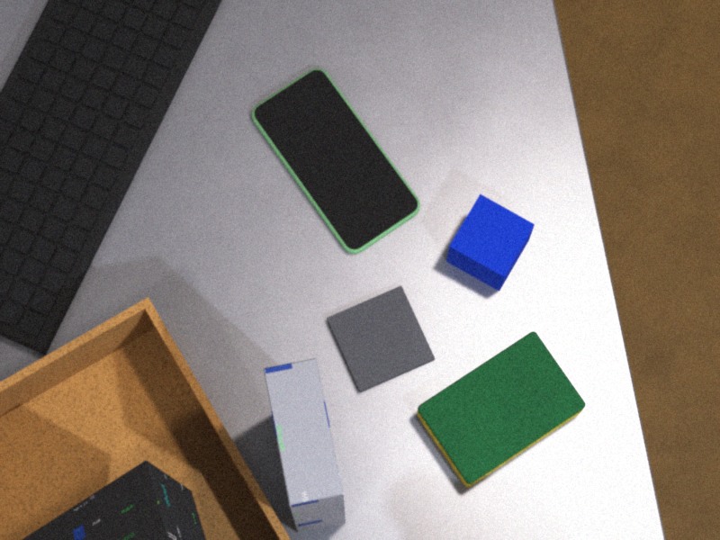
**Question:** Estimate the distance between the camera and the spot at pixel (505, 210). Reply in plain English.
**Answer:** The range from the camera to the spot at pixel (505, 210) is 1.46 m.

**Question:** the depth at the box at (305, 445)? Reply in plain English.
**Answer:** The box at (305, 445) sits 1.28 m from the camera.

**Question:** Estimate depth: the sponge at (500, 409). Reply in plain English.
**Answer:** The z-distance from the camera to the sponge at (500, 409) is 1.45 m.

**Question:** If I'm looking through this camera, how far away is the phone at (336, 160)? Reply in plain English.
**Answer:** In camera coordinates, the phone at (336, 160) has a depth of 1.52 m.

**Question:** Work out how far the spot at pixel (334, 425) is from the camera's viewpoint. Reply in plain English.
**Answer:** The camera sees the spot at pixel (334, 425) at a depth of 1.47 m.

**Question:** depth from camera for the cube at (490, 242)
Reply in plain English.
**Answer:** The cube at (490, 242) sits 1.46 m from the camera.

